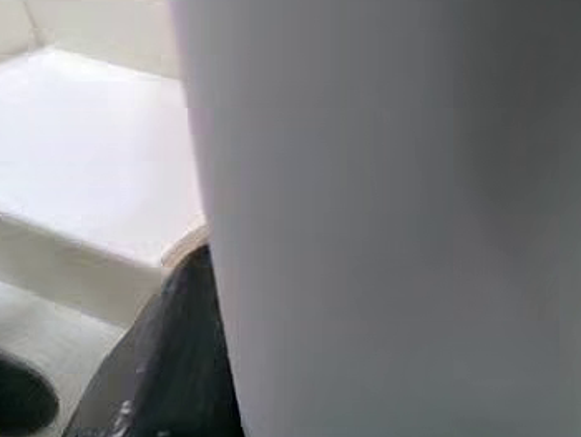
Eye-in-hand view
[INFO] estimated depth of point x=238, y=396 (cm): 6
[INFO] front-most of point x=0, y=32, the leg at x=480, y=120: leg at x=480, y=120
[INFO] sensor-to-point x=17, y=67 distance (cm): 27
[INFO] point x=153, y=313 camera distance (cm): 7
